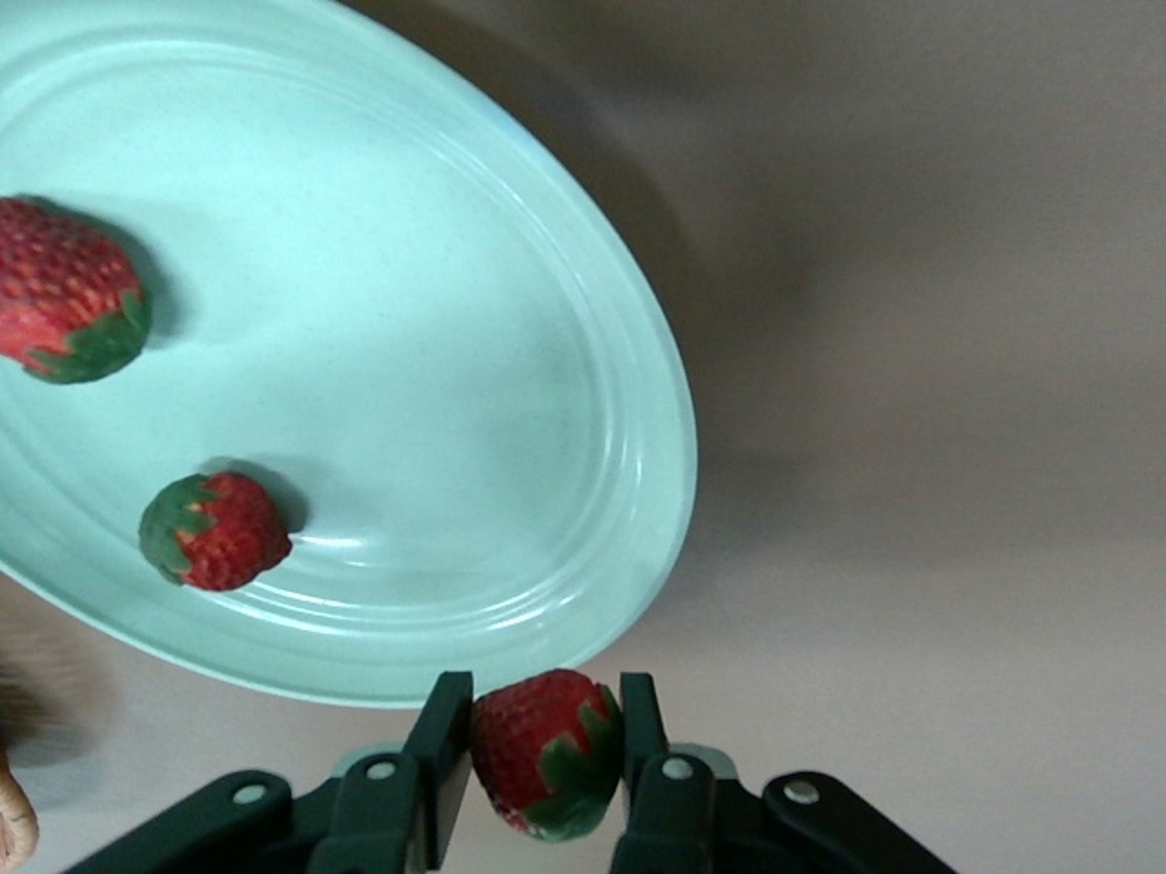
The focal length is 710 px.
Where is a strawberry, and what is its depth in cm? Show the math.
Pixel: (543, 732)
Edges: (525, 679), (580, 834)
Size in pixels = √((580 - 525)² + (834 - 679)²) = 164 px
Real size ≈ 3.0 cm
Depth = focal length · real size / size in pixels = 710 · 3.0 / 164 = 13.0 cm
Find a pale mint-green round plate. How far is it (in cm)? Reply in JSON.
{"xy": [407, 328], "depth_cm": 16.1}
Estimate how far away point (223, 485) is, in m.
0.183
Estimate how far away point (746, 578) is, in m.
0.209
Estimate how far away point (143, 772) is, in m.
0.326
